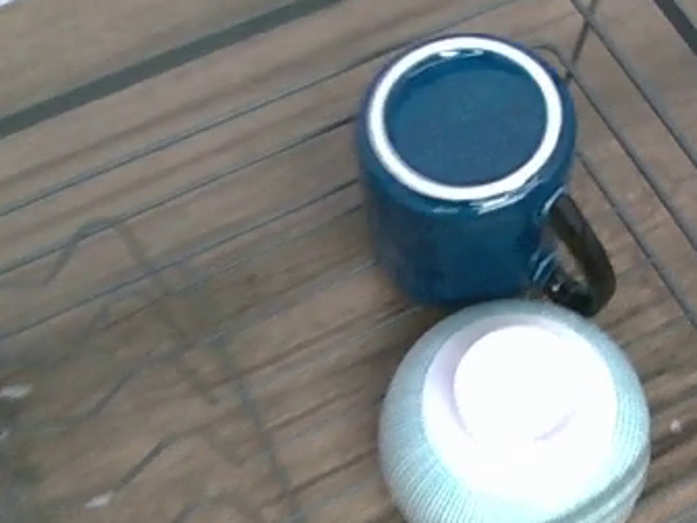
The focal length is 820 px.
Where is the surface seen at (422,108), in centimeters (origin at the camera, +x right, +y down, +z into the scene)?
(2.8, -5.6, 30.9)

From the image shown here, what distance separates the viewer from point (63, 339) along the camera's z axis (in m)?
0.40

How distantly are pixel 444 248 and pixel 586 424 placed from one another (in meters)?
0.08

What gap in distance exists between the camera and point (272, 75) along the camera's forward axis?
457 mm

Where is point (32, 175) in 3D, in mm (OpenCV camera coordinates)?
(-167, -45, 442)

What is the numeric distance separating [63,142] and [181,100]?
0.07m

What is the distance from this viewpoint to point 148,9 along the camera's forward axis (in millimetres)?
488

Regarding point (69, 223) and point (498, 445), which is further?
point (69, 223)

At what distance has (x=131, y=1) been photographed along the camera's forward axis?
49.3 centimetres

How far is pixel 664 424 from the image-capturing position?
1.147 ft

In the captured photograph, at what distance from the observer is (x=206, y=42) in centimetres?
33.2

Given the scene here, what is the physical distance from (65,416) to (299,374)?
0.364ft

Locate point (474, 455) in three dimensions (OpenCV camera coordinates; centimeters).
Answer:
(4.4, 6.9, 28.2)

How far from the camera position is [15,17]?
19.47 inches

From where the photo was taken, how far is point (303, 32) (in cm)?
47.0

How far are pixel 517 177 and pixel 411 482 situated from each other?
0.390 ft

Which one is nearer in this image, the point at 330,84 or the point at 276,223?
the point at 276,223

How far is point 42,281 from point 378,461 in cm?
19.2

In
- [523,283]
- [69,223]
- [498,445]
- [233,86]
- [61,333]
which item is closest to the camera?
[498,445]

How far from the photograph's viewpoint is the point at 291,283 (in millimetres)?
398

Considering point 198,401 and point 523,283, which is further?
point 198,401

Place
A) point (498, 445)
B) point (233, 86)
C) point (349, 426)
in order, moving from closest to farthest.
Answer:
1. point (498, 445)
2. point (349, 426)
3. point (233, 86)

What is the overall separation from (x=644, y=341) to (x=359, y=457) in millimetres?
141
